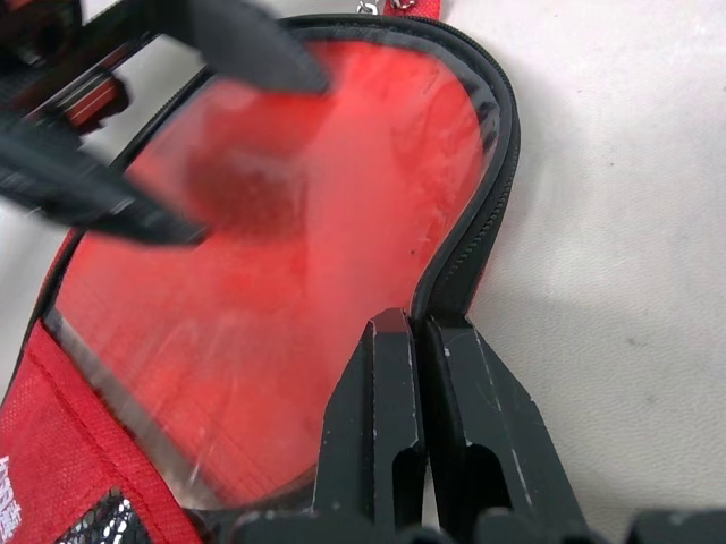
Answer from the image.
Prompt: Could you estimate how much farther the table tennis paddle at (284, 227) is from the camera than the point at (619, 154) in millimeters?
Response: about 20 mm

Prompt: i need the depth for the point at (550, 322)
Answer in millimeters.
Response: about 106 mm

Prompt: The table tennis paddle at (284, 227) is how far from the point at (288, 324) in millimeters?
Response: about 32 mm

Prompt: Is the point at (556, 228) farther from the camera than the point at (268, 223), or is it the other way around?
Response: the point at (268, 223)

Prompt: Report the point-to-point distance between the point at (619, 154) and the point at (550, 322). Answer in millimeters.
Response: about 49 mm

